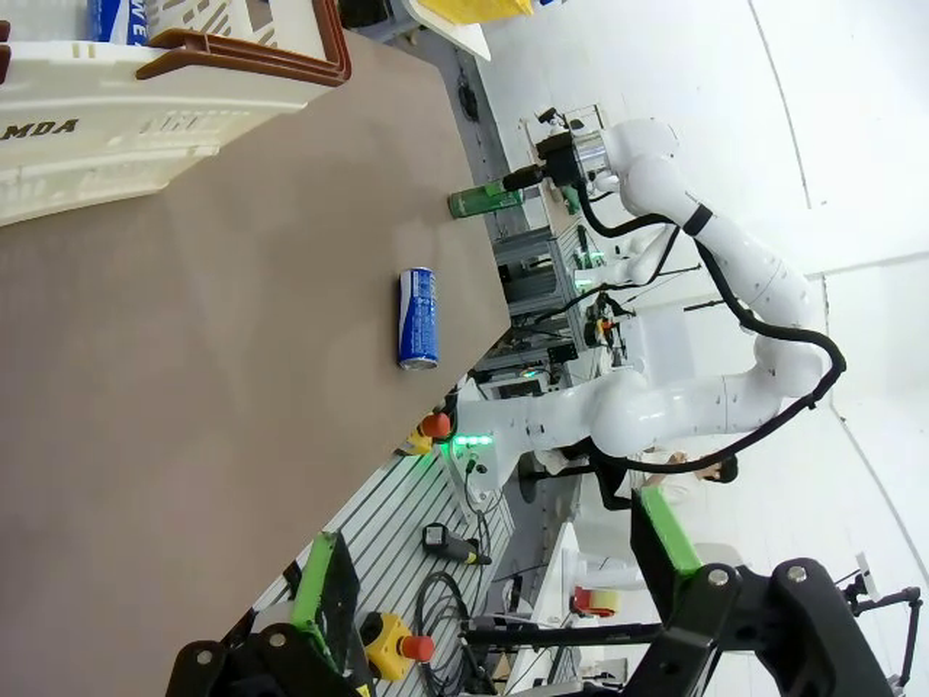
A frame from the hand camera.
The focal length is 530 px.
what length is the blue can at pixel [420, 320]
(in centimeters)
13.7 cm.
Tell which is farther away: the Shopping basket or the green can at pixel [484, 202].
The green can.
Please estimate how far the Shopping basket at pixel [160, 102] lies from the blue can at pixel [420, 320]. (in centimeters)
49.5 cm.
